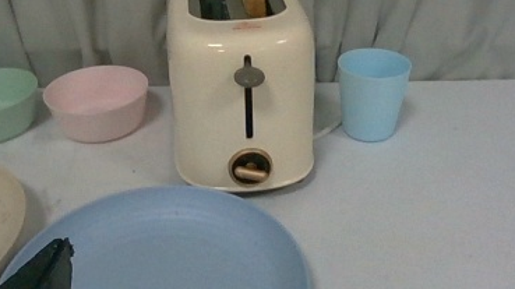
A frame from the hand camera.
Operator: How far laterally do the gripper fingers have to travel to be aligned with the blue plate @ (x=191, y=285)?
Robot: Left: 3.9 cm
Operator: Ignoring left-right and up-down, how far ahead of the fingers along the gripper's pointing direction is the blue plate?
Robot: 23.1 cm
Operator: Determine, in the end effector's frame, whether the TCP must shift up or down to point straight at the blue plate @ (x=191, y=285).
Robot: Down
